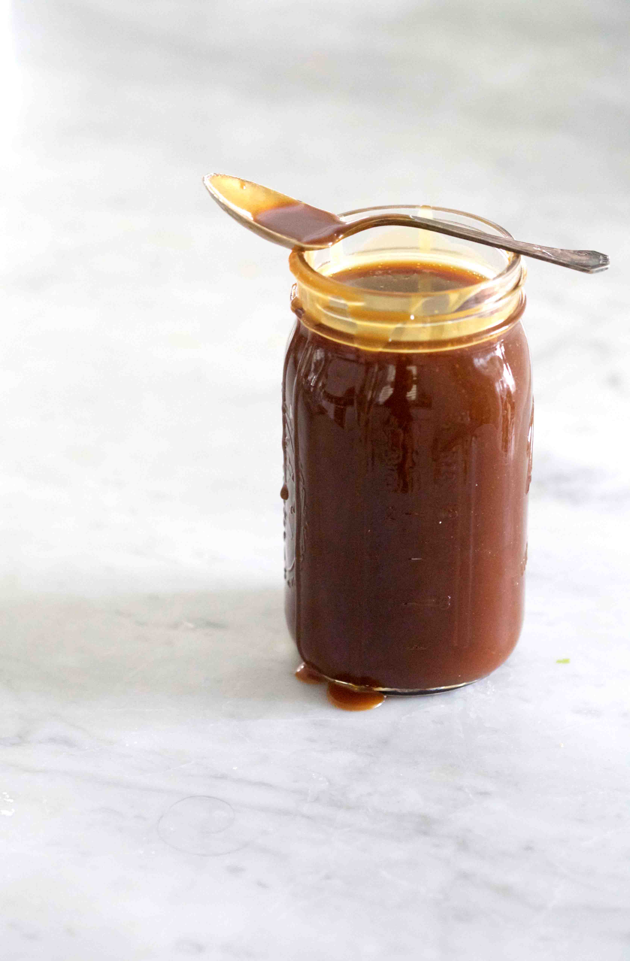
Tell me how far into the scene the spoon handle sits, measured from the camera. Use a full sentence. The camera is separated from the spoon handle by 70.6 cm.
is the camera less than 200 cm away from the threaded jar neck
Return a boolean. True
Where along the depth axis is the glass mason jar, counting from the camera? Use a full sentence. The estimated depth of the glass mason jar from the camera is 72.1 cm.
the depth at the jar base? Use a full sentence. In this image, the depth of the jar base is roughly 77.5 cm.
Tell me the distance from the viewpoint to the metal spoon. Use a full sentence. The z-distance from the camera to the metal spoon is 72.7 cm.
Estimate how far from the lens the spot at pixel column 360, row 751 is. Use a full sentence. The scene depth at the spot at pixel column 360, row 751 is 75.8 cm.
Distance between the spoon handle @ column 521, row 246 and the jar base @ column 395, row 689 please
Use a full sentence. distance from the spoon handle @ column 521, row 246 to the jar base @ column 395, row 689 is roughly 19.0 cm
